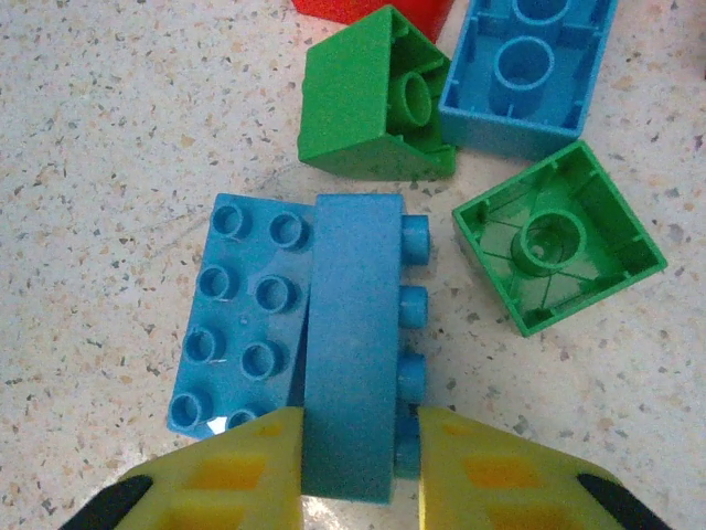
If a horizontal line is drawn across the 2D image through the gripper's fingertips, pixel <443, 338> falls above it.
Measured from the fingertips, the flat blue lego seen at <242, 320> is 0.040 m away.
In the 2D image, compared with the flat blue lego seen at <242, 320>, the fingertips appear lower.
